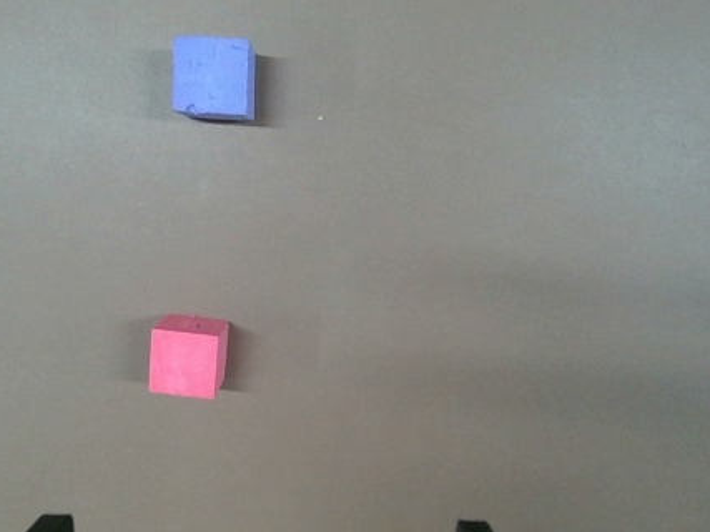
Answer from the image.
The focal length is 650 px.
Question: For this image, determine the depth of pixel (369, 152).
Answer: 59.8 cm

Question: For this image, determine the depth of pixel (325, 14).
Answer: 57.9 cm

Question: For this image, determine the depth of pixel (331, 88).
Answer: 58.9 cm

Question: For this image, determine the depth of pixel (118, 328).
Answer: 60.9 cm

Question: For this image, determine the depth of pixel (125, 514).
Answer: 63.6 cm

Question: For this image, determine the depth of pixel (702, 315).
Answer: 63.3 cm

